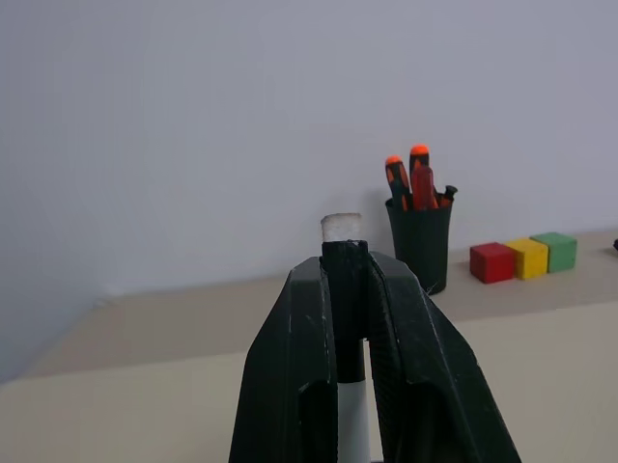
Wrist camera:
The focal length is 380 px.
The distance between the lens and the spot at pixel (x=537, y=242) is 521 millimetres.
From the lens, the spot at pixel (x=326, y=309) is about 71 millimetres away.
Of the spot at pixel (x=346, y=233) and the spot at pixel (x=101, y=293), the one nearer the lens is the spot at pixel (x=346, y=233).
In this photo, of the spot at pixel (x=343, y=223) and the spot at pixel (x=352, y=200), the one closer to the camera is the spot at pixel (x=343, y=223).
